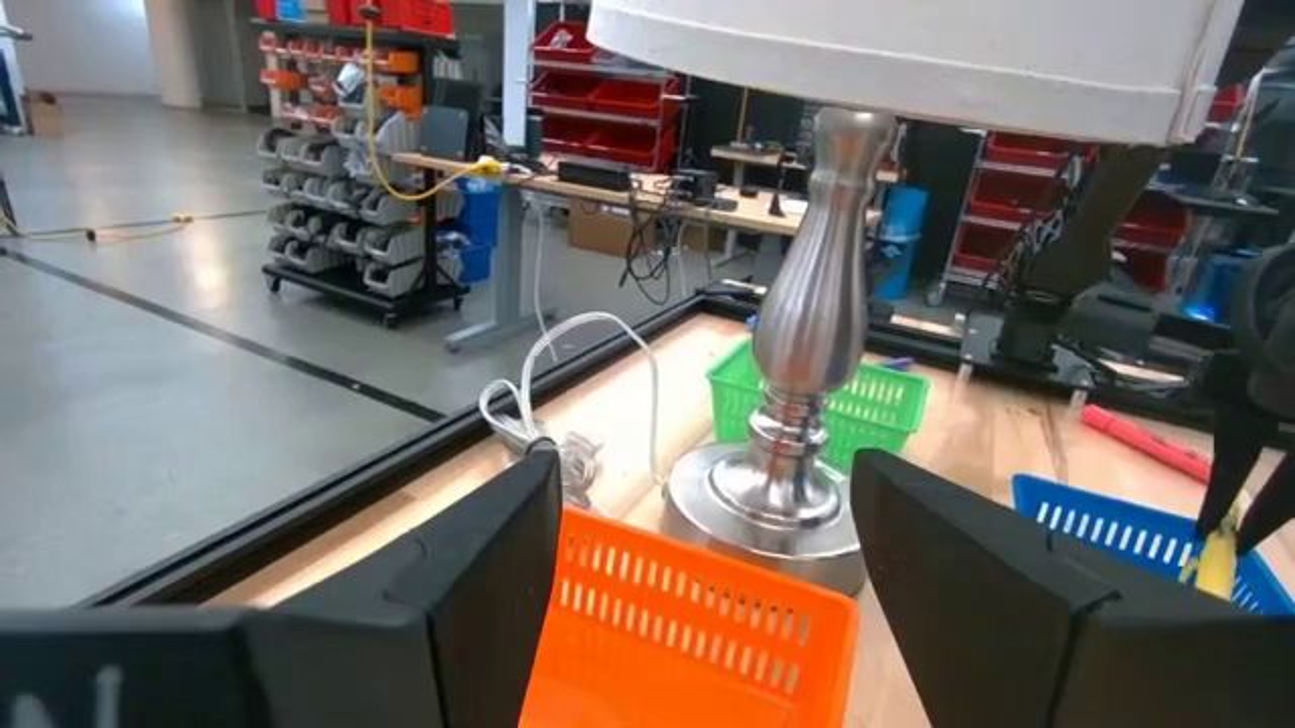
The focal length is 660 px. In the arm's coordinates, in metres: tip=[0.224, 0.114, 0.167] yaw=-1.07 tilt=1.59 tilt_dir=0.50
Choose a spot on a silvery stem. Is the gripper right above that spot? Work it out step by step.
Silvery stem: pixel (812, 346)
Going straight down, the gripper lands: below the picture
Gap right in the picture ≈ 0.074 m
Gap up in the picture ≈ 0.219 m
Picture right, in the arm's axes = (cos(yaw), sin(yaw)) = (cos(-1.07), sin(-1.07)) = (0.480, -0.877)
Picture up, in the arm's axes = (-sin(yaw), cos(yaw)) = (0.877, 0.480)
Move = gap right × picture right + gap up × picture up = 0.074 × (0.480, -0.877) + 0.219 × (0.877, 0.480) = (0.228, 0.040) m
Goal = tip + move = (0.224, 0.114) + (0.228, 0.040) = (0.452, 0.154) m
Length of the move = √(0.228² + 0.040²) = 0.231 m
Lined up (within 0.02 m)? 0.231 ≥ 0.02, so no
